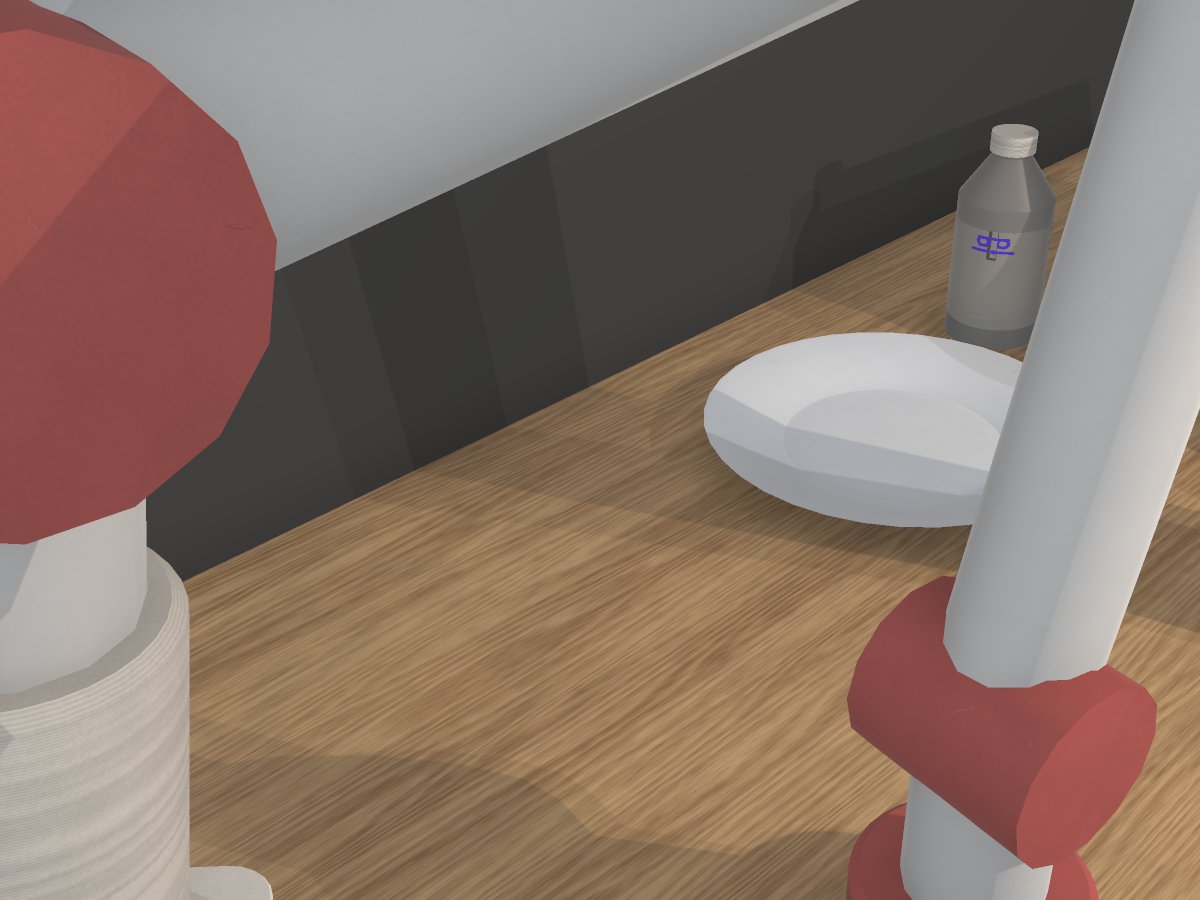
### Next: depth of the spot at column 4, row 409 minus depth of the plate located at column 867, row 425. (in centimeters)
-70.8 centimetres.

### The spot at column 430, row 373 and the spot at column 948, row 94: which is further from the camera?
The spot at column 948, row 94.

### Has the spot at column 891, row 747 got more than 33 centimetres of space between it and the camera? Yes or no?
Yes.

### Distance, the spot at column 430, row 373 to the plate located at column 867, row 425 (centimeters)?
27.7 centimetres.

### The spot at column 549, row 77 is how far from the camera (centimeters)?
24.2 centimetres.

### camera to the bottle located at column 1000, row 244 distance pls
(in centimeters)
95.3 centimetres.

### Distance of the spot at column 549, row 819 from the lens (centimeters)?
62.8 centimetres.

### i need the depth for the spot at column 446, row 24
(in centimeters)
22.6 centimetres.

